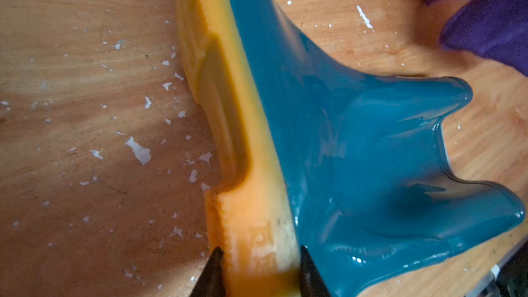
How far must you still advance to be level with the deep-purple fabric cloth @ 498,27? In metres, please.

0.155 metres.

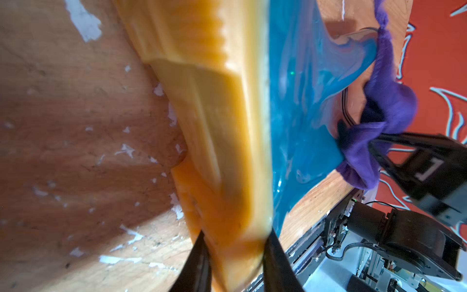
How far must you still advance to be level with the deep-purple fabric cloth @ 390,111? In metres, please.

0.115 metres.

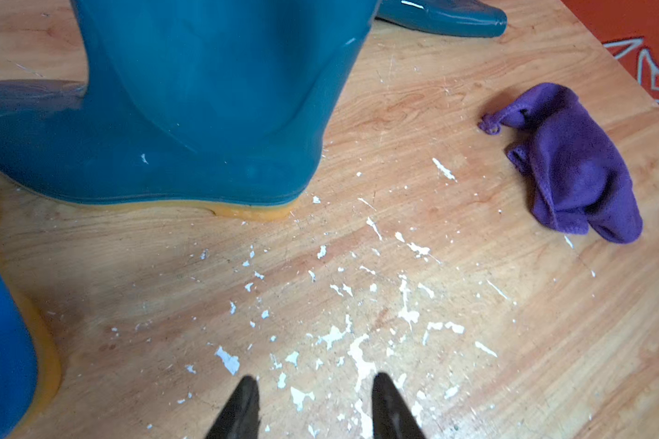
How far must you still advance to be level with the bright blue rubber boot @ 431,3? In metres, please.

0.370 metres.

